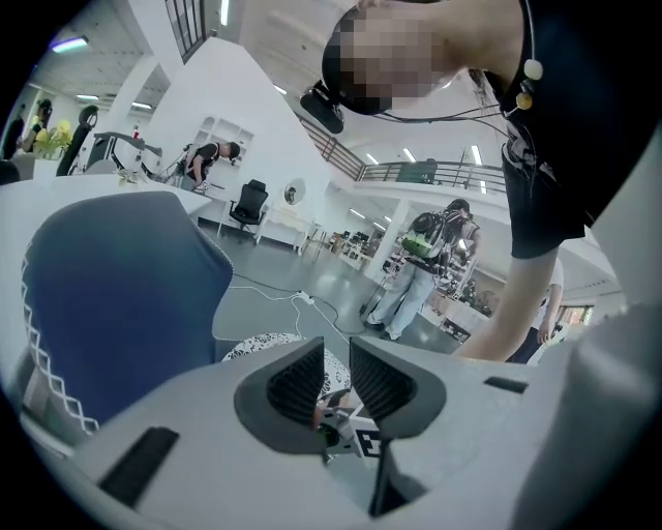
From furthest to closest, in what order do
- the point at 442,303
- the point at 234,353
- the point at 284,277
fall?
the point at 442,303
the point at 284,277
the point at 234,353

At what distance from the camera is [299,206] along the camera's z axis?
2822 millimetres

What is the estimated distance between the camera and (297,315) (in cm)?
121.0

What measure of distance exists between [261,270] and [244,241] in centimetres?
89.0

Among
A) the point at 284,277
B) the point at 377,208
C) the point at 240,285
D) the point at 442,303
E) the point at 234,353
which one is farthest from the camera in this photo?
the point at 377,208

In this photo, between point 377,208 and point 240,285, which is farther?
point 377,208

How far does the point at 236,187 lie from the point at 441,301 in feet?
12.842

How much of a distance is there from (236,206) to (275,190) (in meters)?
0.716

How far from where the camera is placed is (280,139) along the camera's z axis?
2.104m

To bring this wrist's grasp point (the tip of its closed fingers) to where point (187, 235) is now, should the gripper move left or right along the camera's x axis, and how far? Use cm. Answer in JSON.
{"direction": "left", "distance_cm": 23.8}

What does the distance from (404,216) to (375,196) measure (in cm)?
97.2

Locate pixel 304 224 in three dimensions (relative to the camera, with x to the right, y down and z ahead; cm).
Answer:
(-53.4, -78.8, 295.7)

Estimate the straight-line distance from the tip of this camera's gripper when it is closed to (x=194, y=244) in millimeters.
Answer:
270

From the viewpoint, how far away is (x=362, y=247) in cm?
382.1

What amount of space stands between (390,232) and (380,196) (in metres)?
0.983

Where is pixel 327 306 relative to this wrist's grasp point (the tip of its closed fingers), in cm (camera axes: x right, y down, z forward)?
(-5.4, 37.4, 141.6)

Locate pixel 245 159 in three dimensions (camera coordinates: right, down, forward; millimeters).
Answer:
(-1316, -1597, 1934)

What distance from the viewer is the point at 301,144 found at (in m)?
2.362

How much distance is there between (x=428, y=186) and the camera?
8.863 feet

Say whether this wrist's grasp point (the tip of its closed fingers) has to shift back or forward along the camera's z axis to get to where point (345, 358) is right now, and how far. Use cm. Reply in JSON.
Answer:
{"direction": "forward", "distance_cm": 87.2}

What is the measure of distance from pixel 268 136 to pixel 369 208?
2.950 m

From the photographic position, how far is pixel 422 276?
46.21 inches

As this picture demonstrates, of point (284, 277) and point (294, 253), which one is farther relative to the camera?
point (294, 253)

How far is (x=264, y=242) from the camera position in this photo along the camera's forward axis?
2537mm

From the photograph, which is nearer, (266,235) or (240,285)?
(240,285)

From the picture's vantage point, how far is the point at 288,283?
5.341 feet

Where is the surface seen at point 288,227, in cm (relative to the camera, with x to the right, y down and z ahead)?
(-82.0, -69.5, 280.3)
